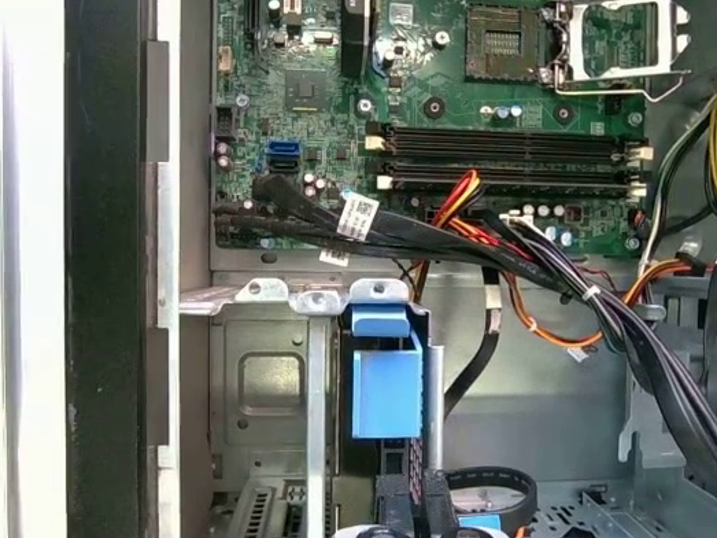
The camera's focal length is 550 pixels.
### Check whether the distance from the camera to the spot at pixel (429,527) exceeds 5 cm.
yes

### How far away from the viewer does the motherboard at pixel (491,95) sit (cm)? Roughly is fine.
31 cm

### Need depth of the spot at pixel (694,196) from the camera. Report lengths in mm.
322 mm

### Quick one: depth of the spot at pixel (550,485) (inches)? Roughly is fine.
13 in

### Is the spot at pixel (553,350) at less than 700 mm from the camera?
yes

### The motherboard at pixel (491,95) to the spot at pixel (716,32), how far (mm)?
113 mm

